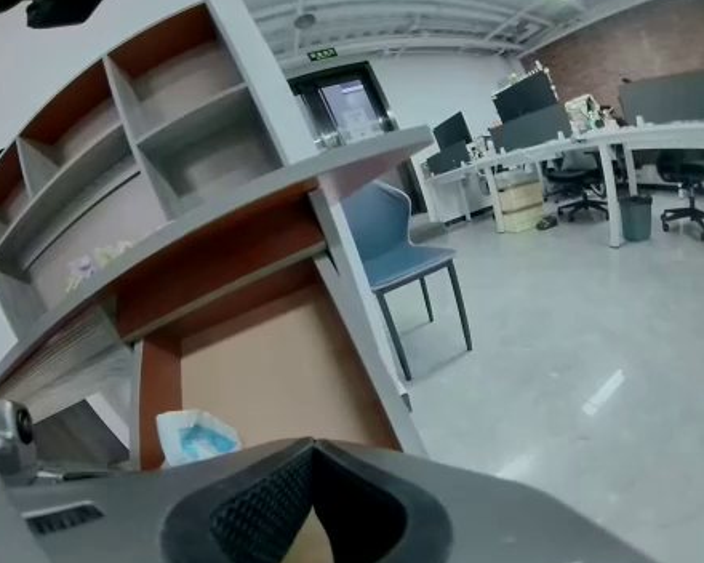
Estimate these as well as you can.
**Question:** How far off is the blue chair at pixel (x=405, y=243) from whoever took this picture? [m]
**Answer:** 1.27

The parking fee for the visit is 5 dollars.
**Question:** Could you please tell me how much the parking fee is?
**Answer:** 5 dollars

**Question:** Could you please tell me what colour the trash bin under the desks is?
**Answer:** The trash bin is dark grey.

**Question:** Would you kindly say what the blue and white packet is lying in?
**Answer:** It is lying in the open drawer-like compartment of the desk.

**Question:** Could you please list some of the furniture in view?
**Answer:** Shelves, desks and chairs

